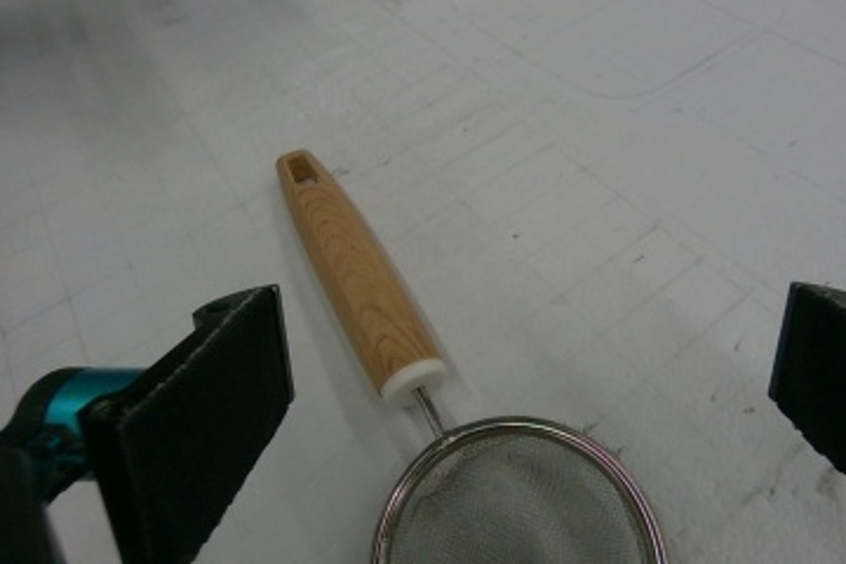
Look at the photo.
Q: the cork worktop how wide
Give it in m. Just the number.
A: Cork worktop not visible
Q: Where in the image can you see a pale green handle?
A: No pale green handle in view
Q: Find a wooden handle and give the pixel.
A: column 356, row 276
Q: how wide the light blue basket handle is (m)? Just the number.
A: Not in the image
